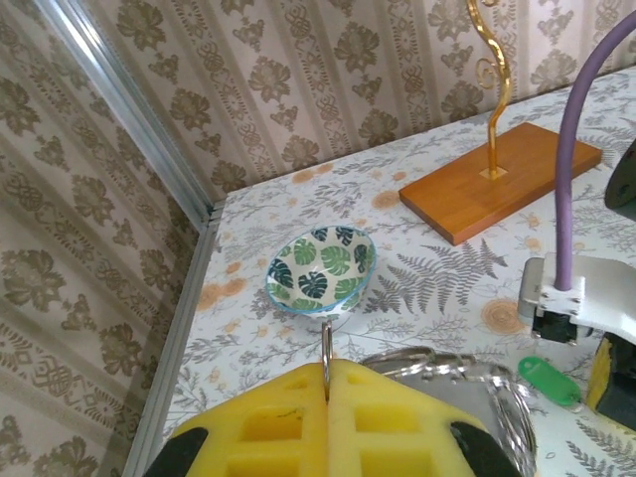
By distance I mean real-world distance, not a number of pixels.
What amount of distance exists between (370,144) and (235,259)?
312mm

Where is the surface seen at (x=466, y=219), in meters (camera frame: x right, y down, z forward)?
(0.167, -0.023, 0.444)

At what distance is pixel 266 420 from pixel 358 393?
1.8 cm

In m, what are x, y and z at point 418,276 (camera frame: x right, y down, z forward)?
(0.108, 0.042, 0.429)

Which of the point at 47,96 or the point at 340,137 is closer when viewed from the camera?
the point at 47,96

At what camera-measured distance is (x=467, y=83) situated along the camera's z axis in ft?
2.020

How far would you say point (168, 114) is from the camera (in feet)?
2.098

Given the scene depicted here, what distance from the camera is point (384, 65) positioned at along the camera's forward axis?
59.5 centimetres

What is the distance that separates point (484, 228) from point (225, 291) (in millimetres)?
337

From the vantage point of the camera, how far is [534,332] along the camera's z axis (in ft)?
0.742

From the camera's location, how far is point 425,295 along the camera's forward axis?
40.8cm

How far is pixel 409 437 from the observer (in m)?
0.060

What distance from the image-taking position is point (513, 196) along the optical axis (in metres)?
0.446

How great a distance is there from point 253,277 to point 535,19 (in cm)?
54.8

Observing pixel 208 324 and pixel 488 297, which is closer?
pixel 488 297

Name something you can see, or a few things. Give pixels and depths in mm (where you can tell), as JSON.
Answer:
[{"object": "keyring", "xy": [326, 348]}, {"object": "leaf-patterned bowl", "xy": [321, 268], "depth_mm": 468}]

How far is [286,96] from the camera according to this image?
625 mm

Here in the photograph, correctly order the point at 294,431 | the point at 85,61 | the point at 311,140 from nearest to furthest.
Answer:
the point at 294,431 → the point at 85,61 → the point at 311,140
